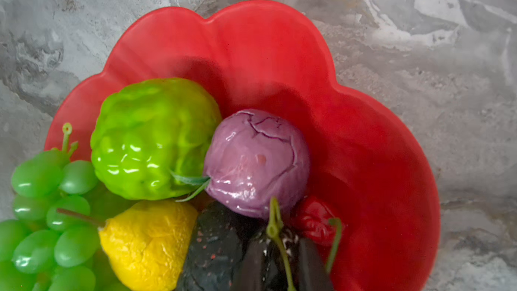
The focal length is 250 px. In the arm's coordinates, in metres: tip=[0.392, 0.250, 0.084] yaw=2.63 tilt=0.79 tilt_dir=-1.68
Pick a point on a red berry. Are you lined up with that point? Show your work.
Red berry: pixel (315, 219)
Going straight down, the gripper lands at: (275, 254)
Gap right in the picture ~ 0.007 m
Gap up in the picture ~ 0.008 m
Picture right, in the arm's axes = (cos(yaw), sin(yaw)) = (cos(2.63), sin(2.63)) = (-0.872, 0.490)
Picture up, in the arm's axes = (-sin(yaw), cos(yaw)) = (-0.490, -0.872)
Move = gap right * picture right + gap up * picture up = 0.007 * (-0.872, 0.490) + 0.008 * (-0.490, -0.872) = (-0.010, -0.004) m
Goal = tip + move = (0.392, 0.250) + (-0.010, -0.004) = (0.382, 0.246) m
Length of the move = sqrt((-0.010)**2 + (-0.004)**2) = 0.011 m
Lined up (within 0.02 m)? 0.011 < 0.02, so yes
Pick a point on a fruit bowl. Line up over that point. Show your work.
Fruit bowl: pixel (363, 140)
Going straight down, the gripper lands at: (275, 254)
Gap right in the picture ~ 0.034 m
Gap up in the picture ~ 0.042 m
Picture right, in the arm's axes = (cos(yaw), sin(yaw)) = (cos(2.63), sin(2.63)) = (-0.872, 0.490)
Picture up, in the arm's axes = (-sin(yaw), cos(yaw)) = (-0.490, -0.872)
Move = gap right * picture right + gap up * picture up = 0.034 * (-0.872, 0.490) + 0.042 * (-0.490, -0.872) = (-0.050, -0.020) m
Goal = tip + move = (0.392, 0.250) + (-0.050, -0.020) = (0.342, 0.230) m
Length of the move = sqrt((-0.050)**2 + (-0.020)**2) = 0.054 m
Lined up before the move (within 0.02 m)? 0.054 >= 0.02, so no
